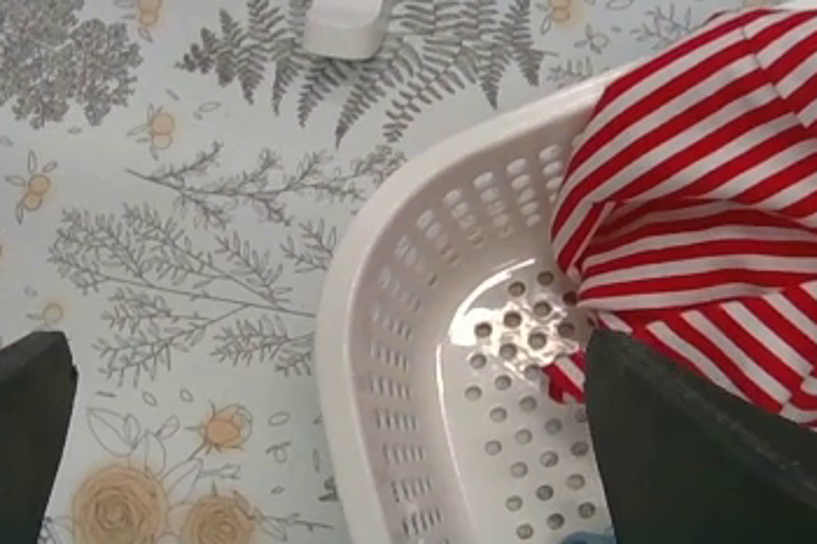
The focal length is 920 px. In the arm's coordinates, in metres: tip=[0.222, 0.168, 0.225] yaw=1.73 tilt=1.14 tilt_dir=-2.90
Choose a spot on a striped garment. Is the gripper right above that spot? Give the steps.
Striped garment: pixel (783, 192)
Spot straight below the gripper: (425, 427)
Gap right in the picture ≈ 0.105 m
Gap up in the picture ≈ 0.055 m
Picture right, in the arm's axes = (cos(yaw), sin(yaw)) = (cos(1.73), sin(1.73)) = (-0.159, 0.987)
Picture up, in the arm's axes = (-sin(yaw), cos(yaw)) = (-0.987, -0.159)
Move = gap right × picture right + gap up × picture up = 0.105 × (-0.159, 0.987) + 0.055 × (-0.987, -0.159) = (-0.071, 0.095) m
Target = tip + move = (0.222, 0.168) + (-0.071, 0.095) = (0.151, 0.263) m
Length of the move = √((-0.071)² + 0.095²) = 0.119 m
Lined up (within 0.02 m)? 0.119 ≥ 0.02, so no
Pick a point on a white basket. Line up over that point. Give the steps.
White basket: pixel (465, 472)
Spot straight below the gripper: (425, 427)
Gap right in the picture ≈ 0.014 m
Gap up in the picture ≈ -0.016 m
Picture right, in the arm's axes = (cos(yaw), sin(yaw)) = (cos(1.73), sin(1.73)) = (-0.159, 0.987)
Picture up, in the arm's axes = (-sin(yaw), cos(yaw)) = (-0.987, -0.159)
Move = gap right × picture right + gap up × picture up = 0.014 × (-0.159, 0.987) + (-0.016) × (-0.987, -0.159) = (0.014, 0.016) m
Target = tip + move = (0.222, 0.168) + (0.014, 0.016) = (0.236, 0.184) m
Length of the move = √(0.014² + 0.016²) = 0.021 m
Lined up before moving (within 0.02 m)? 0.021 ≥ 0.02, so no
